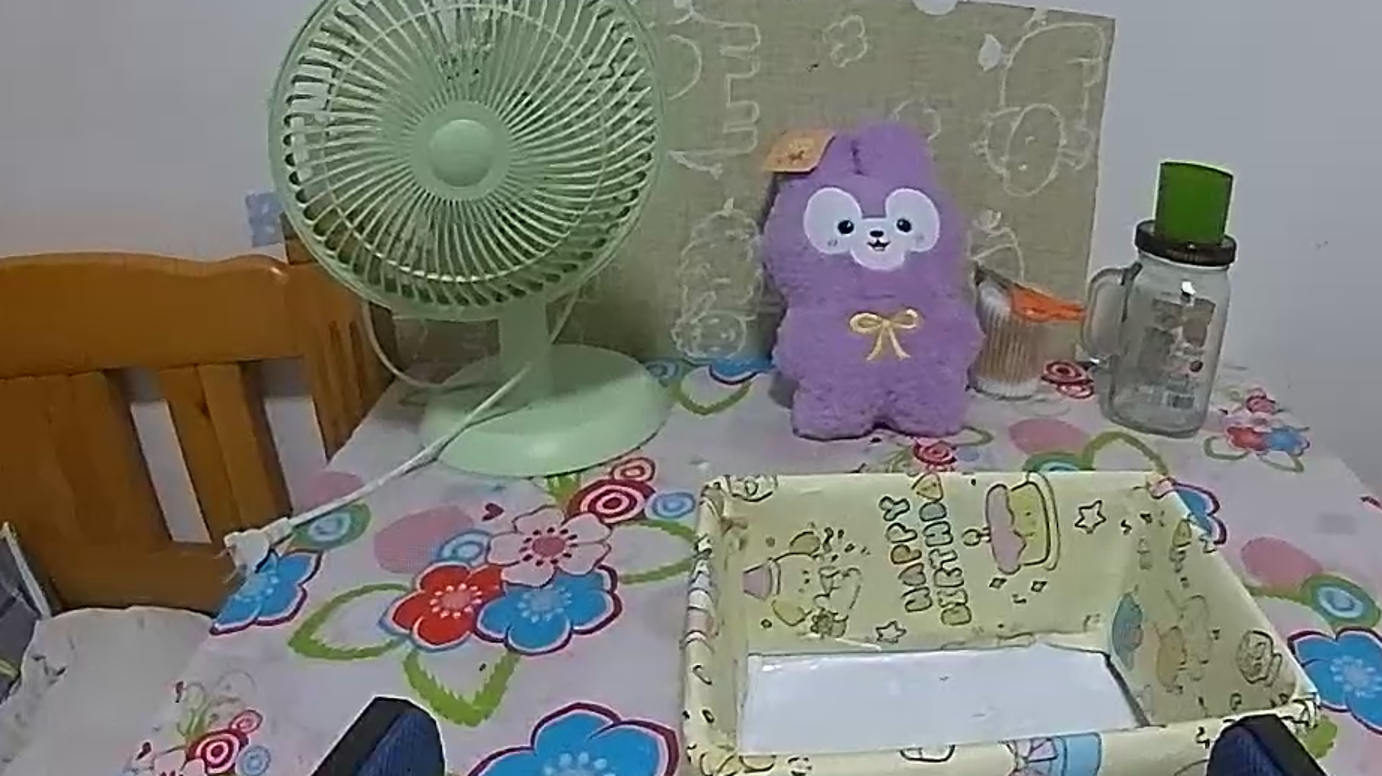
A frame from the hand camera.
To shrink the gap between the green fan and the purple plush, which way in the picture should the green fan be slid, left or right?
=> right
If a detector's box for the green fan landed squarely on the purple plush, is the box displaced to the left or right of where it belongs?
=> right
For a loop over y counting down from height-1 in top-left-origin pixel coordinates, which is reached first, the purple plush or the green fan?
=> the purple plush
Which of the green fan or the purple plush would a wiper moving upward from the image's bottom border reach sooner?
=> the purple plush
